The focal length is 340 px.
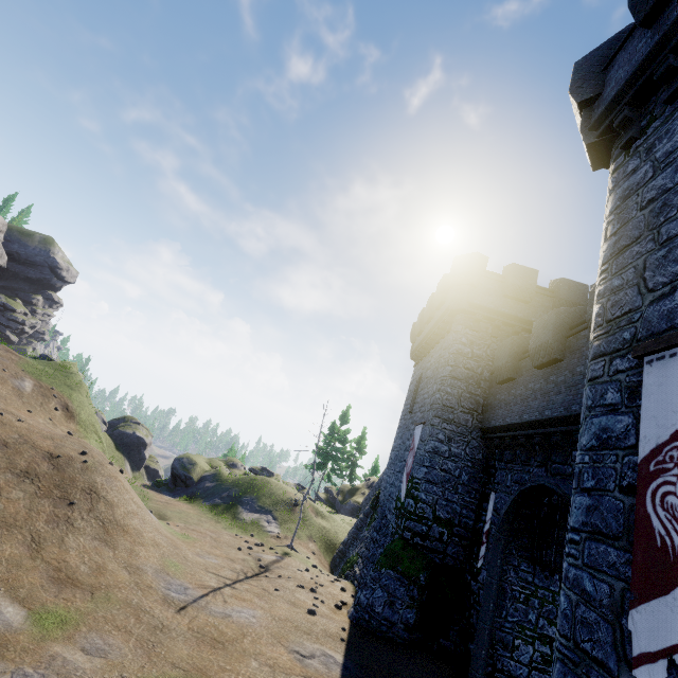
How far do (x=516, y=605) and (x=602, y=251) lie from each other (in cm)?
1182

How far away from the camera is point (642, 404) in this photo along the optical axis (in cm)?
470

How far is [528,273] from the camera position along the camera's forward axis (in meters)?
17.3

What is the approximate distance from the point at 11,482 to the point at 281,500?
56.8 feet

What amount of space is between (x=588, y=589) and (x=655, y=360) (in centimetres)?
330

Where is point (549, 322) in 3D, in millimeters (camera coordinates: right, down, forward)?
(7240, -565, 11672)

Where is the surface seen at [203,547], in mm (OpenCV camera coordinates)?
(-6431, 9911, 16141)

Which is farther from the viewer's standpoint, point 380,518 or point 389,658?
point 380,518

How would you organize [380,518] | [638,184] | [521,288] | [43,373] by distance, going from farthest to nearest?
1. [43,373]
2. [380,518]
3. [521,288]
4. [638,184]

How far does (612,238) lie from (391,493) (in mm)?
17038

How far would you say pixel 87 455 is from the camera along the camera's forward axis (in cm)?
1422

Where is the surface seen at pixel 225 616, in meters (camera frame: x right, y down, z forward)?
(-3.36, 8.18, 10.02)

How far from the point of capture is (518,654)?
1114cm

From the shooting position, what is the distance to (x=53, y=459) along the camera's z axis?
12.8 metres

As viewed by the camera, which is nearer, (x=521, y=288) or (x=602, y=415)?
(x=602, y=415)

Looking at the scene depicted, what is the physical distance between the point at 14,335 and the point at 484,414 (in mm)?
87422

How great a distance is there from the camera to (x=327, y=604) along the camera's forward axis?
13.6m

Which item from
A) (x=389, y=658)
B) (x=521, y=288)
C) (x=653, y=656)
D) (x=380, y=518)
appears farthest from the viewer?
(x=380, y=518)

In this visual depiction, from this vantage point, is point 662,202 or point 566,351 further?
point 566,351

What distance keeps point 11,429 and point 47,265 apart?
246 feet

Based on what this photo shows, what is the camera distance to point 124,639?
7.79m

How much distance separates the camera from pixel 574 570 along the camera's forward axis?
16.5ft

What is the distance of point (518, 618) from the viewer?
11.5 metres
